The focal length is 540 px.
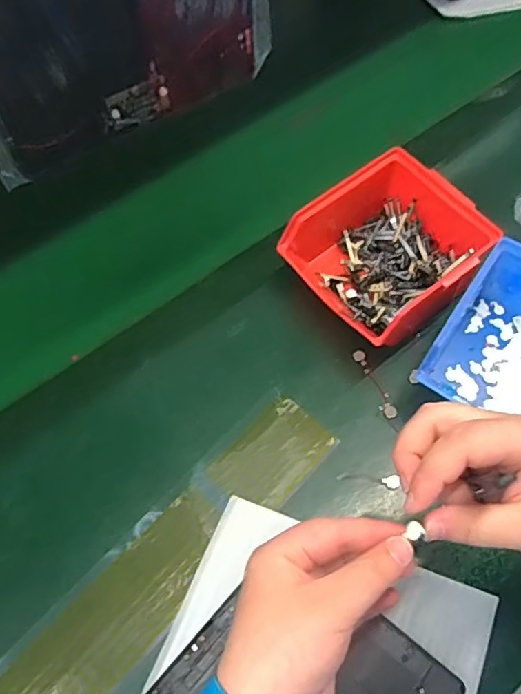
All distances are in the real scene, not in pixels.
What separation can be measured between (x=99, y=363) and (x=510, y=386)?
1.078 feet

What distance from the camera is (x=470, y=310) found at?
0.455 meters

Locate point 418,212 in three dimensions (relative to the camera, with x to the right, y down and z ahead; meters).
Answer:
(0.137, -0.111, 0.470)

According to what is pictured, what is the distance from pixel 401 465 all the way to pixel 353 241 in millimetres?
274

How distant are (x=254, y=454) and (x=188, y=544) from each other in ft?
0.265

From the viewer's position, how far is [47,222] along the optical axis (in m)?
0.496

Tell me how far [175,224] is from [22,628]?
0.352 metres

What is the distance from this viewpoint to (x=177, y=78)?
0.342m

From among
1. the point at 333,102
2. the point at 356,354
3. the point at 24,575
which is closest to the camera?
the point at 24,575

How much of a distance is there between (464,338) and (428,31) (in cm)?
40.4

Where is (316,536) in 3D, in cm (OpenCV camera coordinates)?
(2.8, 9.4, 25.1)

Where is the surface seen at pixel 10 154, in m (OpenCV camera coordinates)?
(-0.129, -0.097, 0.318)

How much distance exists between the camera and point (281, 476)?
39.5cm

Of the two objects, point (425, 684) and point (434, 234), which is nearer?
point (425, 684)

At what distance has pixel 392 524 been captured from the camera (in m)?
0.248

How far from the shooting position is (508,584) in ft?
1.090

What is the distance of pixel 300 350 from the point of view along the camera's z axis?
0.447 m

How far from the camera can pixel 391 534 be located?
0.244 m

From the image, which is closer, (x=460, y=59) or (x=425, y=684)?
(x=425, y=684)

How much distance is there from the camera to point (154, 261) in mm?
519

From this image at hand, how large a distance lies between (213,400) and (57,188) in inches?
8.63

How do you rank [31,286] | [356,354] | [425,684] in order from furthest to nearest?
[31,286], [356,354], [425,684]
